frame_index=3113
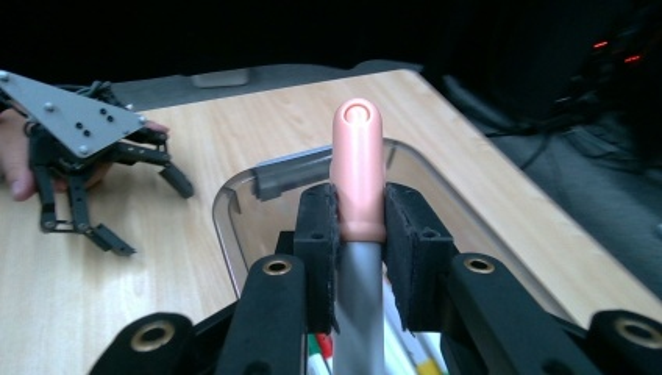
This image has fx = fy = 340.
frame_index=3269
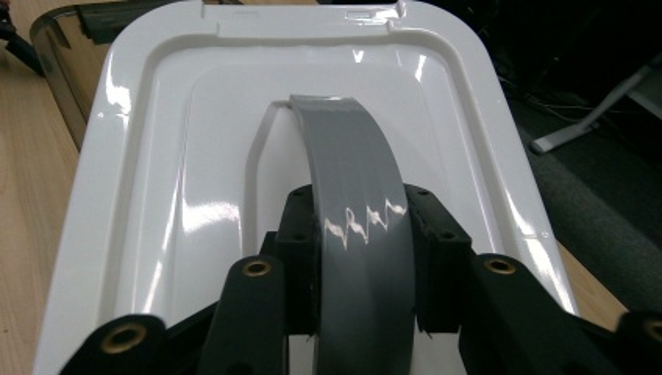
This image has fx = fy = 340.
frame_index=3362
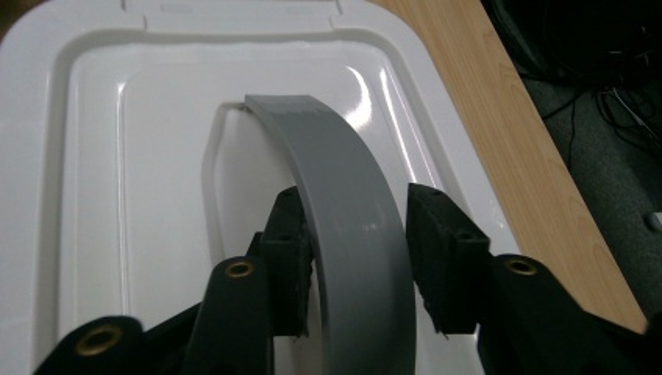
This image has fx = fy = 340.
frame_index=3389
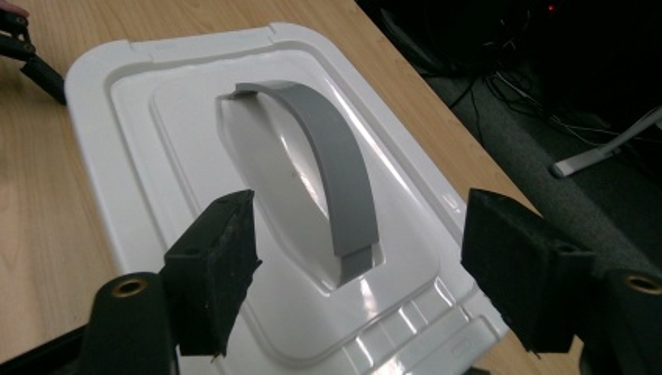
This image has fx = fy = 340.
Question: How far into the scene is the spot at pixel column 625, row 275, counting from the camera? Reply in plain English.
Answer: The camera is 6.1 cm from the spot at pixel column 625, row 275.

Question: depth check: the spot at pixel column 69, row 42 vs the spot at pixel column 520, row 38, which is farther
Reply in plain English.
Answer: The spot at pixel column 520, row 38 is farther.

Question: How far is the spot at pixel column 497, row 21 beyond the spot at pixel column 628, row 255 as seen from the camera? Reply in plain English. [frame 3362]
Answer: About 25.0 cm.

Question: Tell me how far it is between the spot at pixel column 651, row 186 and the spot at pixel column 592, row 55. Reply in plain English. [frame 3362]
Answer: I'd say 58.3 cm.

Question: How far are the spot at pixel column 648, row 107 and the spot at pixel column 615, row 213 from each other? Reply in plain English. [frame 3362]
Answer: Looks like 66.9 cm.

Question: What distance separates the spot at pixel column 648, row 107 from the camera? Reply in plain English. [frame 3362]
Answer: Maybe 153.9 cm.

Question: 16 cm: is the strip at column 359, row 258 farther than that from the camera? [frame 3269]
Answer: Nope

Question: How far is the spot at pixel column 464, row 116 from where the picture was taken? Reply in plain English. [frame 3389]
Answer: I'd say 156.3 cm.

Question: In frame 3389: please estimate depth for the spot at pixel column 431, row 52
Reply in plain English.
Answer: Close to 164.1 cm.

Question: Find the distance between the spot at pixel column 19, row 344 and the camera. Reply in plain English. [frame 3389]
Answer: Somewhere near 21.6 cm.

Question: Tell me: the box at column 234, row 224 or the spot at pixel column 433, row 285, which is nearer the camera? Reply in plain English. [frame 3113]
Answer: The spot at pixel column 433, row 285 sits closer.

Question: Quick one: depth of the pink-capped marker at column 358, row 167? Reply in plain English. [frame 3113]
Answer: The camera is 10.4 cm from the pink-capped marker at column 358, row 167.

